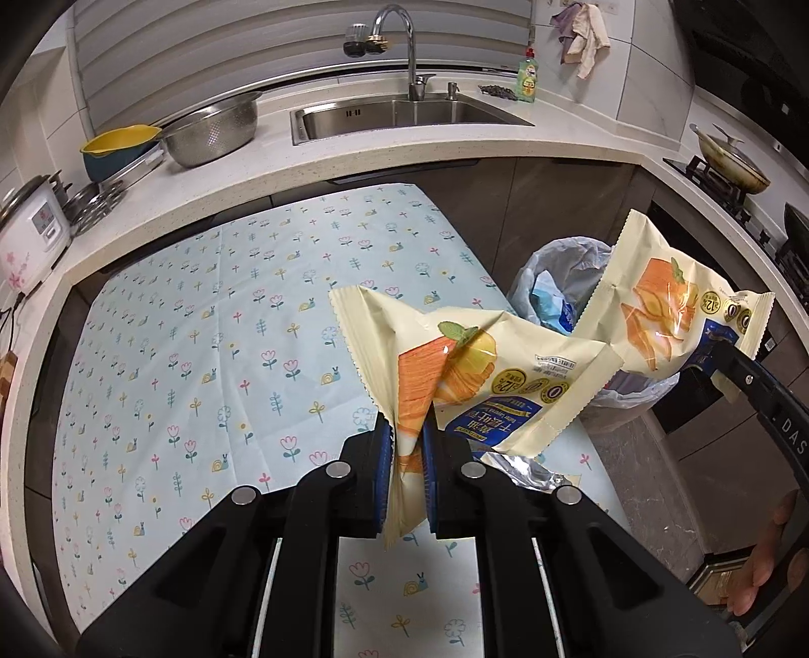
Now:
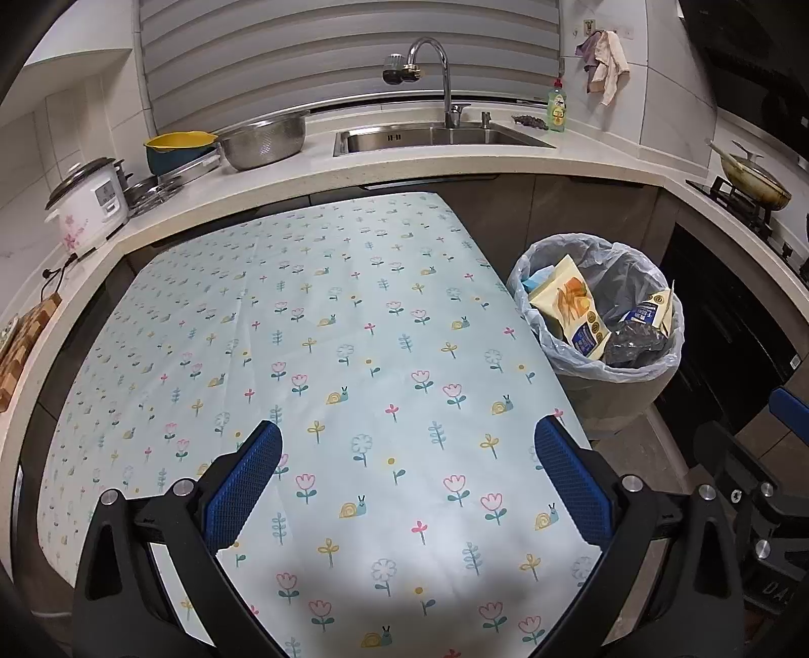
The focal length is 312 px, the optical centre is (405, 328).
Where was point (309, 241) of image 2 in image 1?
[282, 260]
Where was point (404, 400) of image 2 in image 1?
hidden
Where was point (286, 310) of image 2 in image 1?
[277, 362]
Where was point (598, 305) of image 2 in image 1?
hidden
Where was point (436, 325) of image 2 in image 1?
hidden
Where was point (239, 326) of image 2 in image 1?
[226, 388]
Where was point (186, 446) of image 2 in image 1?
hidden
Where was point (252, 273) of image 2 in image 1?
[222, 309]
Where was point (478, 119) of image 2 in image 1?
[443, 90]
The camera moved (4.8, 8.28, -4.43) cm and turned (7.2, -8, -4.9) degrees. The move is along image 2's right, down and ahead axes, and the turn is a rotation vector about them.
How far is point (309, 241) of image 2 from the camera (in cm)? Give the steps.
In image 1: (282, 260)
Lens distortion: too large to triangulate
Depth ≈ 45.7 cm
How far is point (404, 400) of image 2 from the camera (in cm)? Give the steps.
In image 1: hidden, so can't triangulate
Depth ≈ 25.0 cm
